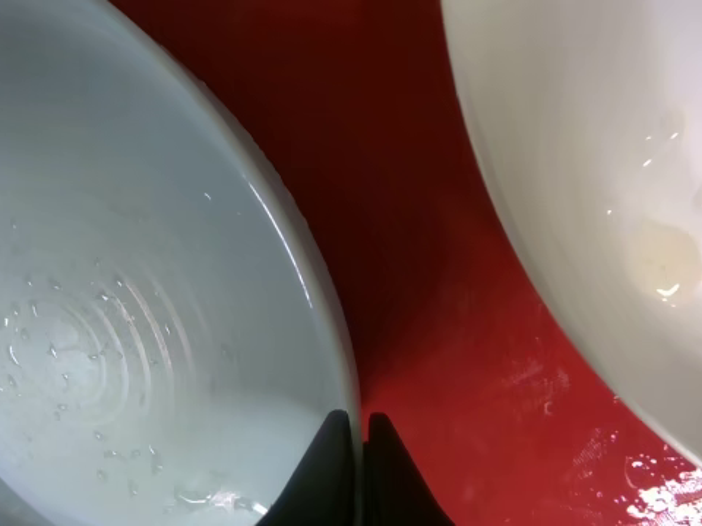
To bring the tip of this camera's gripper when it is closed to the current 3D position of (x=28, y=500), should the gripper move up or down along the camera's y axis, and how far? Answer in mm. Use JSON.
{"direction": "down", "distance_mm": 43}

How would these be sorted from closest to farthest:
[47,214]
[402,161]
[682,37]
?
1. [682,37]
2. [402,161]
3. [47,214]

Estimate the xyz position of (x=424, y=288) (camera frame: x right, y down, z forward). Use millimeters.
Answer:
(15, 5, 97)

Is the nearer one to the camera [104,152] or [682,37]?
[682,37]

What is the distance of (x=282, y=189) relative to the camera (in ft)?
0.321

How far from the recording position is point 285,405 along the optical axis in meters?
0.110

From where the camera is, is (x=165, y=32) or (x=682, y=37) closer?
(x=682, y=37)

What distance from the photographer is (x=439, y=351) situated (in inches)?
3.93

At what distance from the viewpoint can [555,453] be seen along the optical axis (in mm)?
99

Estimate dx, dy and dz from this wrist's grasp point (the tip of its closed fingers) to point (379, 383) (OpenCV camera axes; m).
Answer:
(0.005, -0.007, 0.012)

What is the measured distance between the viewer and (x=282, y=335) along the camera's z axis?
10.4 centimetres

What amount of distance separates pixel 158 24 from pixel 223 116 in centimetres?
2.3

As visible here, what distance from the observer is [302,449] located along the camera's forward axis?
0.368 feet

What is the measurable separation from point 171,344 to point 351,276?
50mm

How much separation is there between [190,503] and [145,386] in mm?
36

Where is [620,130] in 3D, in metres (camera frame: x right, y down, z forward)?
(0.042, -0.021, 0.073)

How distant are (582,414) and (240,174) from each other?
84mm

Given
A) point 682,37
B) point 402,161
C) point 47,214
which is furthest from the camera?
point 47,214

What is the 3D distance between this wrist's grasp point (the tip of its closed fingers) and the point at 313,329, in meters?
0.023

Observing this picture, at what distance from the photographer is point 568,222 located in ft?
0.253

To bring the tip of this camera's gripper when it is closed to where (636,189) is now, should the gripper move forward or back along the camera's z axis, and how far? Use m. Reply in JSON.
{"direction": "back", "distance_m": 0.020}

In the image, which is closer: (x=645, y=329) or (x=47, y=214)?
(x=645, y=329)

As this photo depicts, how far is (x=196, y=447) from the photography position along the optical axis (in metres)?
0.124

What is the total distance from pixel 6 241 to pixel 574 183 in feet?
0.434

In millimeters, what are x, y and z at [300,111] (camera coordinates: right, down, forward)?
(-10, -30, 93)

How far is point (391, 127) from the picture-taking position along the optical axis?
3.49 inches
